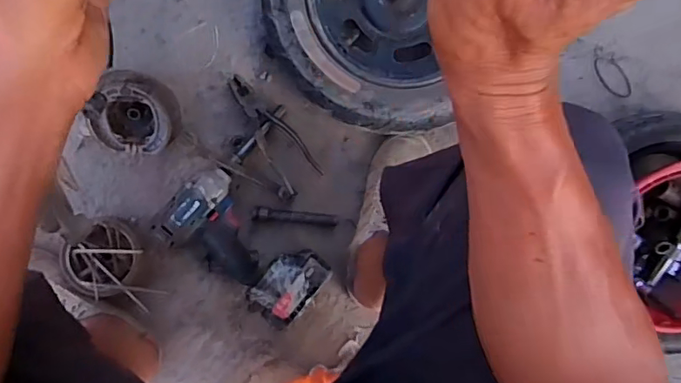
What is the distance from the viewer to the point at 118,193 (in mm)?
768

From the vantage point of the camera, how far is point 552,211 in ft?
0.846

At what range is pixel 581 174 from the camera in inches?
10.52

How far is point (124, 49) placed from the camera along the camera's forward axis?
0.772 metres

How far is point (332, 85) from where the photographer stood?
0.724 metres

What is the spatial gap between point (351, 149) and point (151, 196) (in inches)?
12.09

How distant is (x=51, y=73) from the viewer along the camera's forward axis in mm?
246

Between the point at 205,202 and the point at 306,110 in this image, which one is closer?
the point at 205,202

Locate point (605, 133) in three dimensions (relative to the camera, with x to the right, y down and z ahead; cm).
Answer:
(18.0, -3.9, 35.4)

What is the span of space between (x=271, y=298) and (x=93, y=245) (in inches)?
9.84

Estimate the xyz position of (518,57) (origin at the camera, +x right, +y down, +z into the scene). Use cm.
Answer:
(7.0, -5.3, 20.6)

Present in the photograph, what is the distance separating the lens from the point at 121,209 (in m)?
0.769

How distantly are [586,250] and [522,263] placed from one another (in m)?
0.033

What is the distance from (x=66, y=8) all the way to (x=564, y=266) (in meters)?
0.276

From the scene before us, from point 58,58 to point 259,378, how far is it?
641mm

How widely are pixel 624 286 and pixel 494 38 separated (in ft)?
0.564

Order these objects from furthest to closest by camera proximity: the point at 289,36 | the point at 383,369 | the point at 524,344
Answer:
the point at 289,36, the point at 383,369, the point at 524,344

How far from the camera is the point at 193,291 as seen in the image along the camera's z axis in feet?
2.559

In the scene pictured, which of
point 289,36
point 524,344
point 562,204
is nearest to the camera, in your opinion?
point 562,204

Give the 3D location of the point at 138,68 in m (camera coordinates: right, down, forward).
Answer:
(-0.300, -0.184, 0.776)

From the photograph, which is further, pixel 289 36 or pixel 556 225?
pixel 289 36

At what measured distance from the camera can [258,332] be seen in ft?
2.582

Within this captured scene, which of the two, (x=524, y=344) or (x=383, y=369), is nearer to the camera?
(x=524, y=344)
